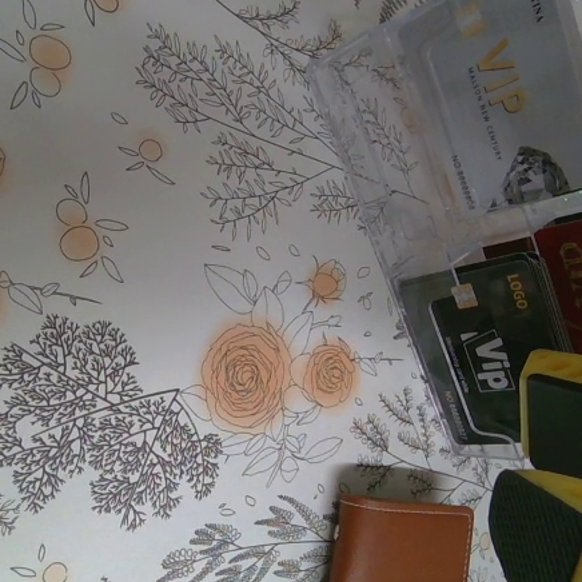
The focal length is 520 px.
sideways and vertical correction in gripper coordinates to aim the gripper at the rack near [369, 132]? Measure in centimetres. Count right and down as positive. (6.3, -4.0)
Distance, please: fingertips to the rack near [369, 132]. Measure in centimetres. 19.5
